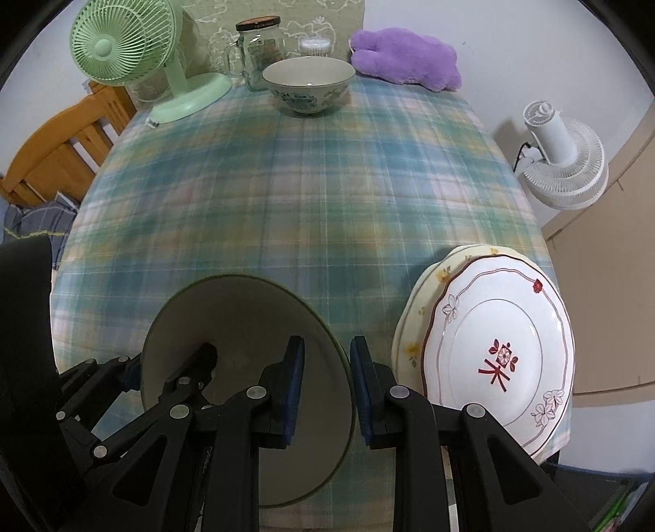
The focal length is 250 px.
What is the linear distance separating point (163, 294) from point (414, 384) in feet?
0.764

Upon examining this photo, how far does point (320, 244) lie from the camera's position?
0.233 m

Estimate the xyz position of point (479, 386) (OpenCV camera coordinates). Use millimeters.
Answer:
(126, 87, 164)

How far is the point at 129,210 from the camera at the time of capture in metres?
0.249

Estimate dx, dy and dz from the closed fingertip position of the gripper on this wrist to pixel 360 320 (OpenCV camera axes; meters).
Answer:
(0.029, -0.003, 0.079)

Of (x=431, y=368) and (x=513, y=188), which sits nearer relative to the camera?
(x=431, y=368)

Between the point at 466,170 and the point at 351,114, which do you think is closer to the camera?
the point at 466,170

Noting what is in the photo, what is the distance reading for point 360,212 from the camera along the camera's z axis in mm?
247

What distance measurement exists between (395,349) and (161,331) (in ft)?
0.490

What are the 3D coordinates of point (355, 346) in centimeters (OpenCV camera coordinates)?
(1.4, 3.0, 11.1)

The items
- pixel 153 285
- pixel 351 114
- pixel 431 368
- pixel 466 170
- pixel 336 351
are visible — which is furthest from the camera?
pixel 351 114

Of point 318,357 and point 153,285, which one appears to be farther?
point 153,285

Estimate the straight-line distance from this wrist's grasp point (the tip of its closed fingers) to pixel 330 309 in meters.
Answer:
0.083

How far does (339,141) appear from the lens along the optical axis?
28.6 centimetres

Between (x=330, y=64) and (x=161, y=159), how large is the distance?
0.285 metres

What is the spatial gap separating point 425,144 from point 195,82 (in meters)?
0.450

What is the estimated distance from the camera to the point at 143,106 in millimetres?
358

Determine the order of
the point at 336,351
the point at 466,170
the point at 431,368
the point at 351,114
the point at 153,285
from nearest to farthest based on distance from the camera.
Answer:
the point at 336,351
the point at 431,368
the point at 153,285
the point at 466,170
the point at 351,114

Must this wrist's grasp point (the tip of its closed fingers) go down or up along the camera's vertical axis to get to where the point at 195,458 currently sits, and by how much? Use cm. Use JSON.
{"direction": "down", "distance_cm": 2.1}

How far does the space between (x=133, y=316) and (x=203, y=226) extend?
12.2 centimetres

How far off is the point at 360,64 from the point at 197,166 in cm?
34.5

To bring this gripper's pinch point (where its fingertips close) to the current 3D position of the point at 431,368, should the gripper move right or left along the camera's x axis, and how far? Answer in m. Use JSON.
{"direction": "right", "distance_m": 0.068}

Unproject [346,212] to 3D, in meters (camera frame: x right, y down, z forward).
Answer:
(0.022, -0.068, 0.246)

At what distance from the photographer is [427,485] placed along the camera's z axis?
0.040 m

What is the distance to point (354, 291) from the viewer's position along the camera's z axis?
217mm

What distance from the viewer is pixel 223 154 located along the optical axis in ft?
0.911

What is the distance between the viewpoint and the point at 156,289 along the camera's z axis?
21.3 centimetres
